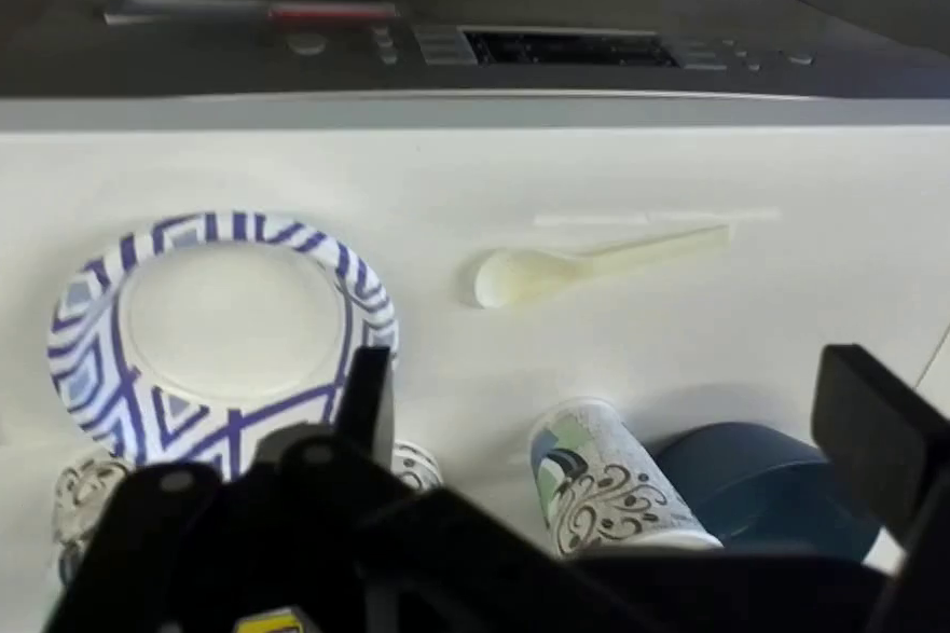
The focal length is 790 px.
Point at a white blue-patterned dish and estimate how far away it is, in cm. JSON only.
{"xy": [228, 320], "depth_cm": 38.8}
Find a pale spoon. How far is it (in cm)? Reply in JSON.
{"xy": [596, 266], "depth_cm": 42.3}
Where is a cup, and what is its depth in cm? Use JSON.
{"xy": [611, 486], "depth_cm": 41.1}
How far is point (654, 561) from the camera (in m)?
0.096
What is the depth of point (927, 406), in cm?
13.0
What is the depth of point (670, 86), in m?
0.441
